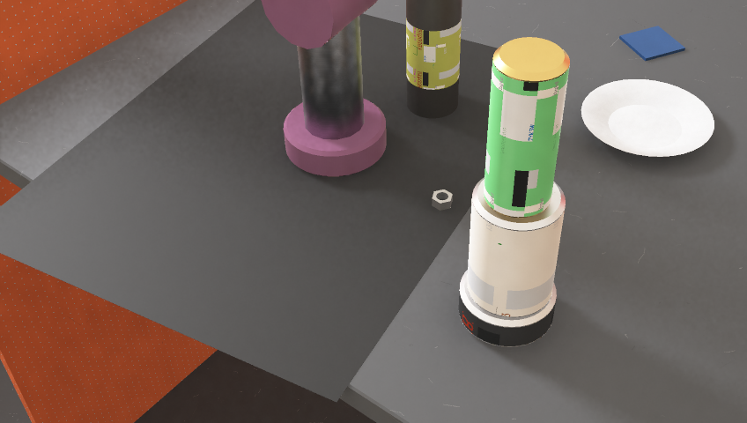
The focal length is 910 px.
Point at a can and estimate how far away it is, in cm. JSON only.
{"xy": [524, 125], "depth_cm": 63.6}
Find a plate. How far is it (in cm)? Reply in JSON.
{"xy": [647, 117], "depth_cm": 102.2}
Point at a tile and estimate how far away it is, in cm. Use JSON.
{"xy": [652, 43], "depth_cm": 113.4}
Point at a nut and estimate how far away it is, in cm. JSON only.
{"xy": [441, 199], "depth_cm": 93.7}
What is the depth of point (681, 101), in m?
1.028
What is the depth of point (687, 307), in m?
0.819
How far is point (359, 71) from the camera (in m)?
0.929
